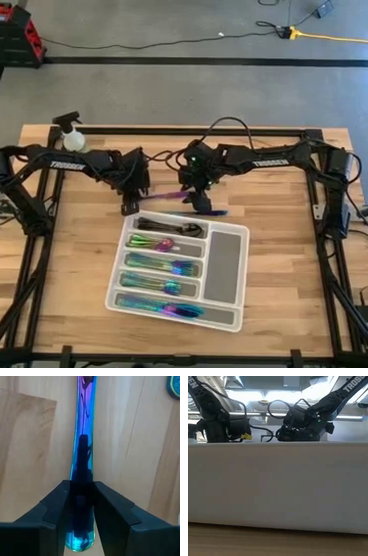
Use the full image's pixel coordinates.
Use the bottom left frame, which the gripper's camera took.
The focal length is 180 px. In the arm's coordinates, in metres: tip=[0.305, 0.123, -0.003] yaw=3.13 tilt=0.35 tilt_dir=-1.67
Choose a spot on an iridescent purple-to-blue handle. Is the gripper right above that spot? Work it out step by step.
Iridescent purple-to-blue handle: at (83, 442)
Where the gripper would land: (81, 490)
Offset right in the picture ~ 0.001 m
Offset up in the picture ~ 0.030 m
Picture right, in the arm's axes = (cos(yaw), sin(yaw)) = (cos(3.13), sin(3.13)) = (-1.000, 0.012)
Picture up, in the arm's axes = (-sin(yaw), cos(yaw)) = (-0.012, -1.000)
Move = offset right * picture right + offset up * picture up = 0.001 * (-1.000, 0.012) + 0.030 * (-0.012, -1.000) = (-0.001, -0.030) m
Target = tip + move = (0.305, 0.123) + (-0.001, -0.030) = (0.304, 0.093) m
Length of the move = sqrt((-0.001)**2 + (-0.030)**2) = 0.030 m
Lined up (within 0.02 m)? 0.030 >= 0.02, so no
